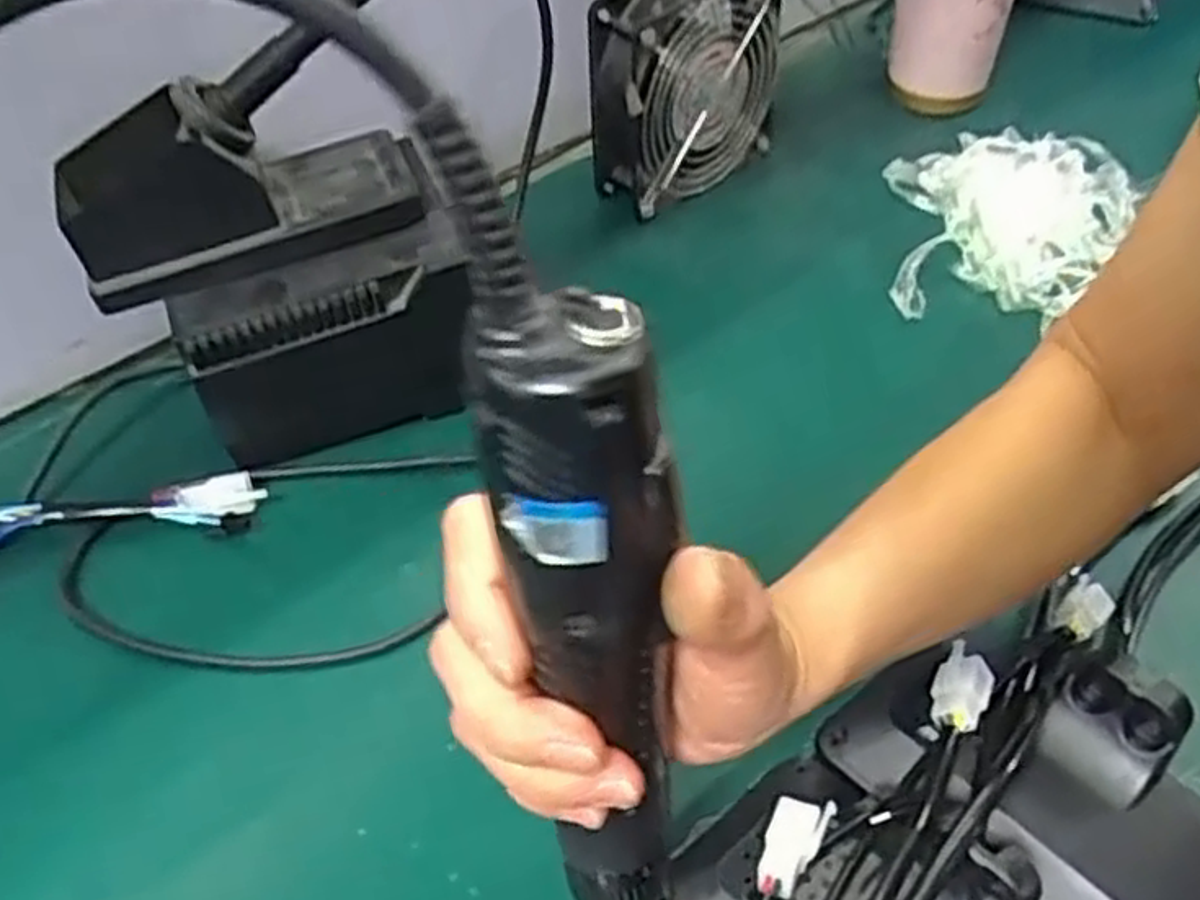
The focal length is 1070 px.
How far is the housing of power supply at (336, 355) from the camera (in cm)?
51.4
